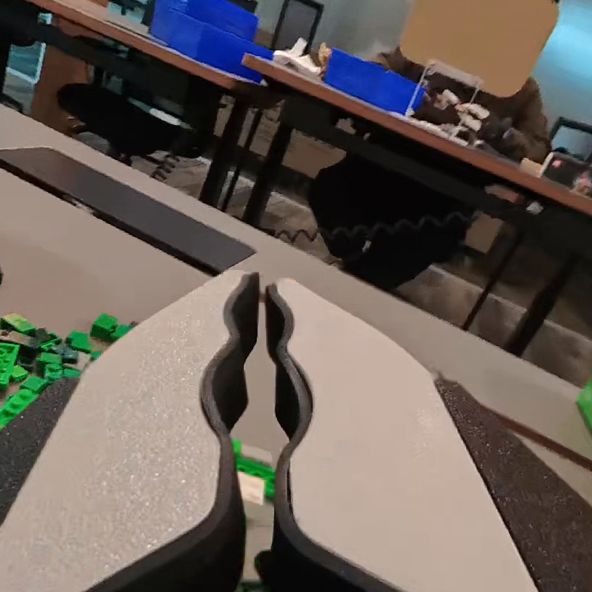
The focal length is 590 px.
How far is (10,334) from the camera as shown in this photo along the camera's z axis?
289 millimetres

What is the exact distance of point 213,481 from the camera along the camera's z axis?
0.246 ft

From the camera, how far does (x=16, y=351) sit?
282 millimetres

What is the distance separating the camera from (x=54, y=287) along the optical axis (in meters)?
0.366

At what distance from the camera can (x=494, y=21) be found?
152.3 centimetres

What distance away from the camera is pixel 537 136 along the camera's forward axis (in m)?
2.220

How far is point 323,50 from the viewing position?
1.991 metres
